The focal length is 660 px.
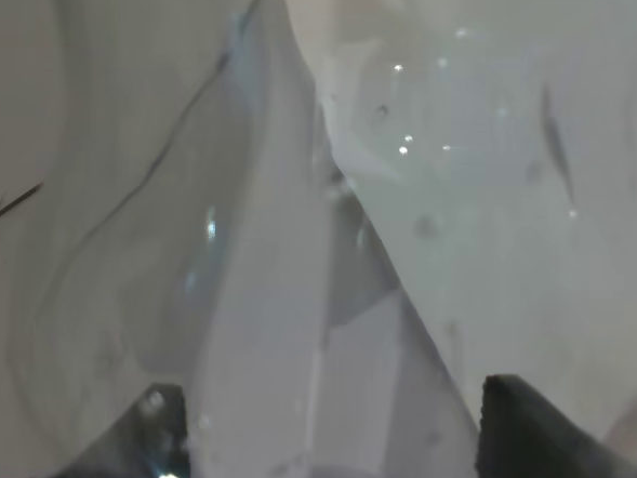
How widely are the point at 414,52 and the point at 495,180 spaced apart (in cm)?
5.3

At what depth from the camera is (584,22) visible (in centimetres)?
17.6

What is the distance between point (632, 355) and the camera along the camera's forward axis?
23.8 centimetres

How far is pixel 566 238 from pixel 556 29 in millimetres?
74

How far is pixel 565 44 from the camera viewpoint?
0.604 ft

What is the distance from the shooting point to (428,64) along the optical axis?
0.730ft

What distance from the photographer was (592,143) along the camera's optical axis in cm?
19.6

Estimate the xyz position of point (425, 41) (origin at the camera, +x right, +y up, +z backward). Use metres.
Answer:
(0.035, 0.065, -0.217)

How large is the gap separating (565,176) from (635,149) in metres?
0.03

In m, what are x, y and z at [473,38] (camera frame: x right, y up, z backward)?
(0.047, 0.062, -0.203)

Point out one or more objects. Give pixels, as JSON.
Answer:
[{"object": "clear bottle", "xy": [291, 248]}]

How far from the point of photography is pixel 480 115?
22.0 cm

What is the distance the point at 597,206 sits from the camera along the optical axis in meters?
0.21

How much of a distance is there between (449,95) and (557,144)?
0.04 metres

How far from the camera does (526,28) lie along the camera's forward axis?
0.19m
